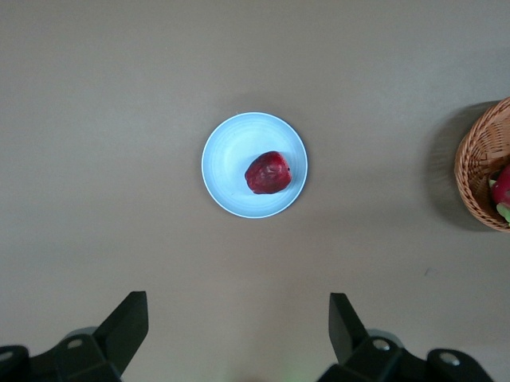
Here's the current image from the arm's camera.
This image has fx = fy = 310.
Input: Suppose a life-size photo of the light blue round plate at x=247, y=135 is scaled to the real-world size of the dark red apple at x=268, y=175. Does it get reduced?
Output: Yes
Input: If the arm's fingers were set just wide enough for the dark red apple, would they be too narrow for the light blue round plate at x=247, y=135?
Output: Yes
